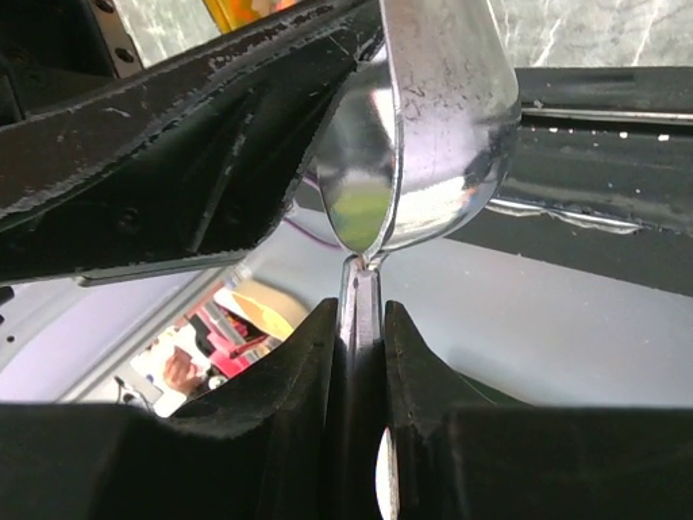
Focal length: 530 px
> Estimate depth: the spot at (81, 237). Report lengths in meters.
around 0.12 m
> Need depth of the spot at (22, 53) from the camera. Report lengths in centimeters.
around 15 cm
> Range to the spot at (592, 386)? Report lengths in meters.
around 0.46 m
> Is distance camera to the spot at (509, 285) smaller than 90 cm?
yes
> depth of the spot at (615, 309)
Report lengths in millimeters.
around 371 mm
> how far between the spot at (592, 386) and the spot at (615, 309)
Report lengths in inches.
around 5 in
